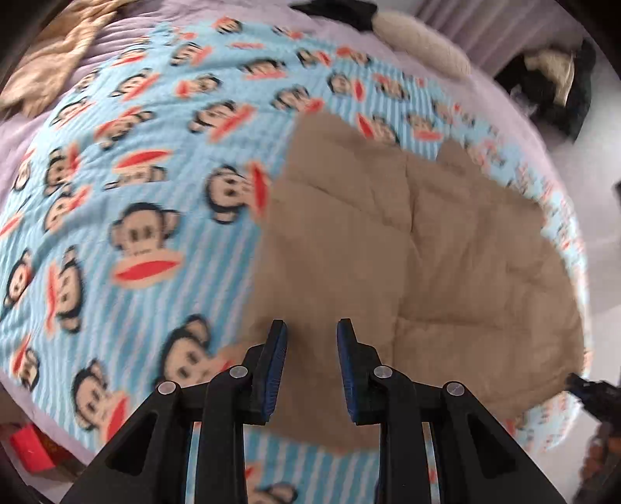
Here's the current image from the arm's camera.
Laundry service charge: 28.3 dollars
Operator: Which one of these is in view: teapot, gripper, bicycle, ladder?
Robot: Gripper
Operator: Please tell me whether the spot at x=366, y=71 or the blue blanket near x=148, y=217 is farther from the camera.
Robot: the spot at x=366, y=71
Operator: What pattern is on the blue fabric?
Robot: It has cartoon monkey faces with wide red mouths over blue and white stripes.
Operator: Estimate how far from the lens the point near x=419, y=264 is. (Unit: cm)
Robot: 19.8 cm
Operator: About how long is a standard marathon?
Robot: About 42.2 kilometres
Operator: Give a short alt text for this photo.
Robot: Brown garment on a monkey-print blanket
Operator: How far is the spot at x=148, y=185 from me, looking through this camera? (Unit: cm)
Robot: 18.8 cm
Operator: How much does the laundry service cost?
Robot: The laundry service costs 28.3 dollars.
